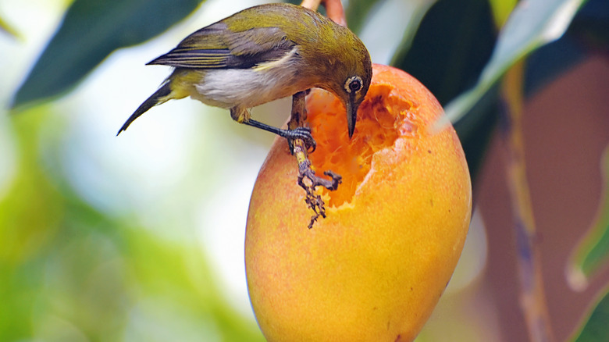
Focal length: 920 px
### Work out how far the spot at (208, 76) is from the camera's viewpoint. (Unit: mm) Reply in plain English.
The spot at (208, 76) has a depth from the camera of 386 mm.

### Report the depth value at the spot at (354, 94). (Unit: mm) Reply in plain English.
The spot at (354, 94) appears at a camera distance of 358 mm.

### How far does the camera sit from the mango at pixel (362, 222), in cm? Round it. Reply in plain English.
The mango at pixel (362, 222) is at a depth of 32 cm.

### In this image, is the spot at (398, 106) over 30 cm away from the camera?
Yes

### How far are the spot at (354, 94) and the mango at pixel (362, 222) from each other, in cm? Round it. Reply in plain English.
The actual distance between the spot at (354, 94) and the mango at pixel (362, 222) is close to 6 cm.

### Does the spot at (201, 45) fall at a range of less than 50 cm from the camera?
Yes

